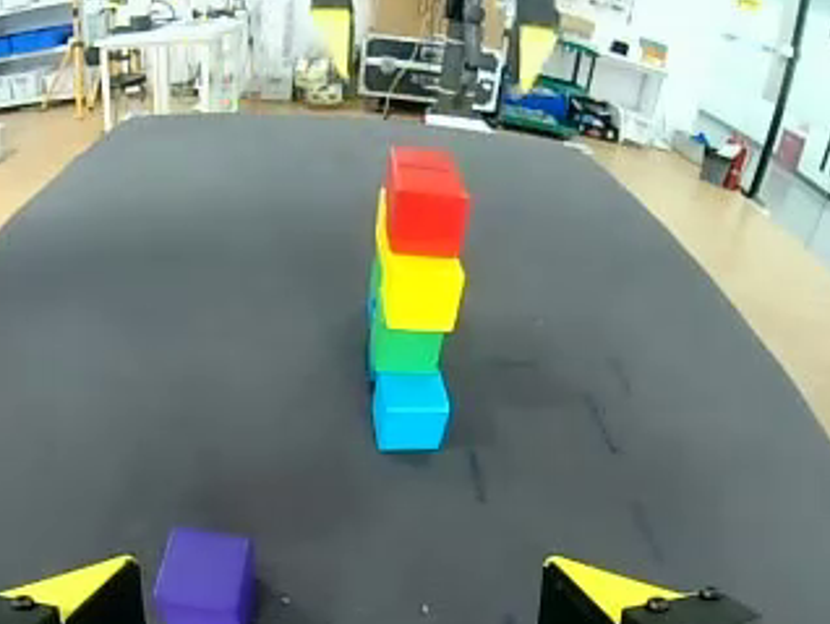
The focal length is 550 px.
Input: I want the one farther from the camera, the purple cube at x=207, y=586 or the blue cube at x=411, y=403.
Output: I'd go with the blue cube.
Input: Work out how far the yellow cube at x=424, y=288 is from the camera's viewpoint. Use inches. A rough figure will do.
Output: Close to 9 in.
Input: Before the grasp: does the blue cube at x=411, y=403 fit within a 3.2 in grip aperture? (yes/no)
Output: yes
